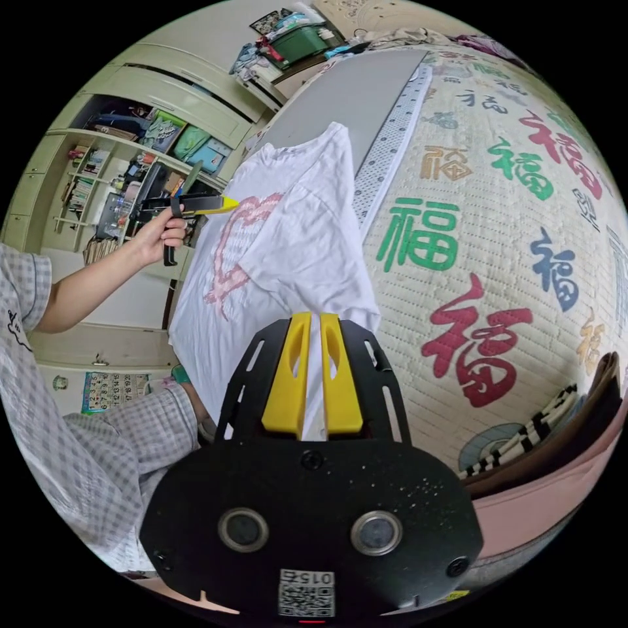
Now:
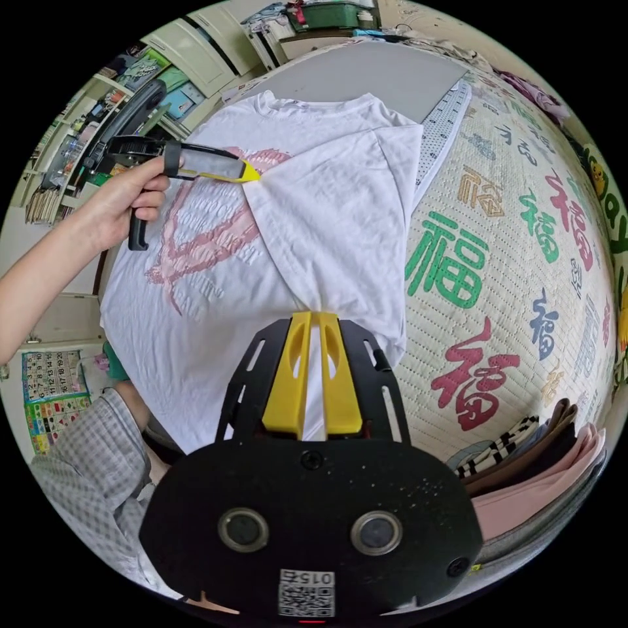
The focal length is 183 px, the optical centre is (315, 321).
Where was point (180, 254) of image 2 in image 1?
[226, 279]
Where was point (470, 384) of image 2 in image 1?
[469, 348]
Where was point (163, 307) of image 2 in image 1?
[216, 318]
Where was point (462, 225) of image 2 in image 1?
[427, 198]
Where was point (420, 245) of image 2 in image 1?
[389, 229]
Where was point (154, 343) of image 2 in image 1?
[209, 346]
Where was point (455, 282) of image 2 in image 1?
[428, 249]
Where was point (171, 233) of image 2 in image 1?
[219, 266]
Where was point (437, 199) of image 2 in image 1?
[402, 186]
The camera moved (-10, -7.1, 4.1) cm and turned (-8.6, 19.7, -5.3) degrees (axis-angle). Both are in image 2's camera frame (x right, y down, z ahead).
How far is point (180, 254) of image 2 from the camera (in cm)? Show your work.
In image 1: (226, 279)
Lens distortion: too large to triangulate
Depth by eye ≈ 27.8 cm
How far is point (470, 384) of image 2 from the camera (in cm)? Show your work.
In image 1: (469, 348)
Lens distortion: too large to triangulate
Depth by eye ≈ 19.4 cm
